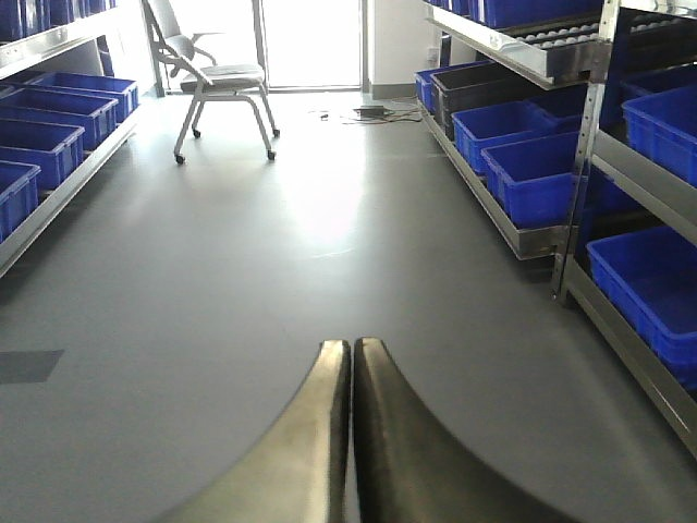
the spot at (233,441) z-depth: 1.33 metres
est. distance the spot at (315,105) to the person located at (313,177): no person visible
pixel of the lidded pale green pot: not in the image
wheeled chair (x, y): (219,76)
